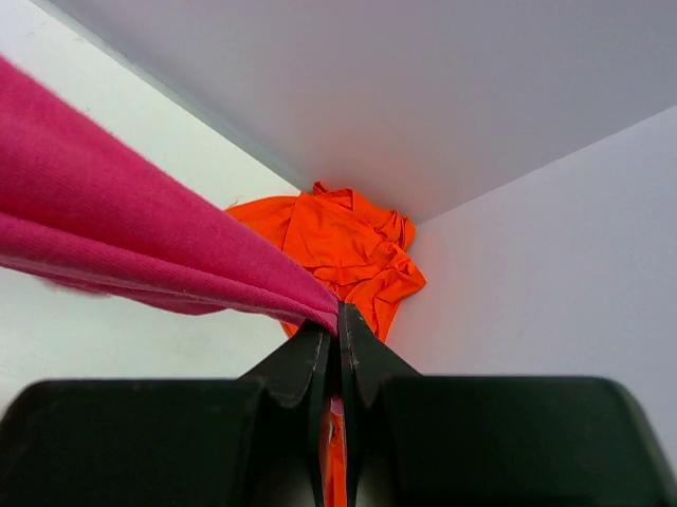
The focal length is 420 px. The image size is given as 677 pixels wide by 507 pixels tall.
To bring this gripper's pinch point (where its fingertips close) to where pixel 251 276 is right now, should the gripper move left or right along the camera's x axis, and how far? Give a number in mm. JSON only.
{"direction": "left", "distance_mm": 22}

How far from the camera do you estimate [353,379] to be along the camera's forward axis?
78 millimetres

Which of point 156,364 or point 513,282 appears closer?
point 156,364

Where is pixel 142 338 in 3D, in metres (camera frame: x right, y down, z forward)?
(-0.210, 0.095, 0.452)

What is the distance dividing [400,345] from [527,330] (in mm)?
198

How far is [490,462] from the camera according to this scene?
29 mm

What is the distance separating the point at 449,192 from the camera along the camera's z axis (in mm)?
672

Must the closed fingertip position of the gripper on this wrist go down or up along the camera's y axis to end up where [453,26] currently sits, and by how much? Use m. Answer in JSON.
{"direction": "up", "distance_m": 0.270}

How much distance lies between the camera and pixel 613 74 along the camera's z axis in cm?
46.5

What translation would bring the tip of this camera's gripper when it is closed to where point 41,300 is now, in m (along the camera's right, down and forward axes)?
(-0.287, 0.027, 0.254)

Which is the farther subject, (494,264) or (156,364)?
(494,264)

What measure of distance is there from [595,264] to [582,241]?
0.037 m

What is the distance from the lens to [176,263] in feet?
0.320

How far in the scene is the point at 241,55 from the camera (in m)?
0.535

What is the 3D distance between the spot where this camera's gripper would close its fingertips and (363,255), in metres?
0.519

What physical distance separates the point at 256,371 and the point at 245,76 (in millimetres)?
554

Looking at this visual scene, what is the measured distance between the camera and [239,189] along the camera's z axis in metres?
0.607

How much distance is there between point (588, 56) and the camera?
0.454 meters

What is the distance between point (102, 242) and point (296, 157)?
60.0 cm

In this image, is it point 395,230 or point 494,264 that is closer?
point 494,264

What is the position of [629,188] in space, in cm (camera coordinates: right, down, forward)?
(34.3, -7.4, 47.9)

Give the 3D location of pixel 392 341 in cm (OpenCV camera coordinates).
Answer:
(9.1, 14.0, 65.0)

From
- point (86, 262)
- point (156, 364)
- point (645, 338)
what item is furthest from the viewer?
point (156, 364)

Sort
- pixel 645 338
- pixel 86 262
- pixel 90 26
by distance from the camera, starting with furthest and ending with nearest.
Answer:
pixel 90 26, pixel 645 338, pixel 86 262

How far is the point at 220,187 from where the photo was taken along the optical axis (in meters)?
0.587

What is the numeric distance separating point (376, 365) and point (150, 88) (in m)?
0.600

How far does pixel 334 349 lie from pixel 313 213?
553 mm
